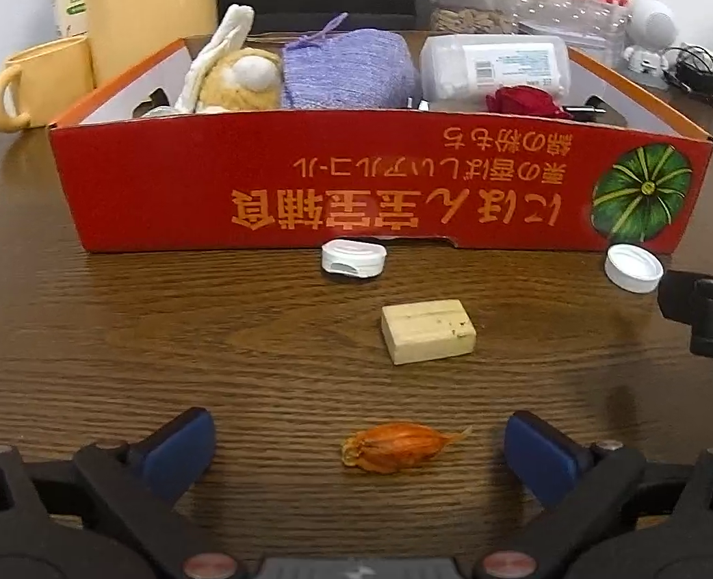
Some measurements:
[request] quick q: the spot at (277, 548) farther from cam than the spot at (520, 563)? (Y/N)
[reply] Y
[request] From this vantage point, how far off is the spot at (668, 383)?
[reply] Around 0.175 m
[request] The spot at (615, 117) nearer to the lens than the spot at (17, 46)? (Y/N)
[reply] Y
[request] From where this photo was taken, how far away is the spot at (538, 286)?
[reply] Around 0.223 m
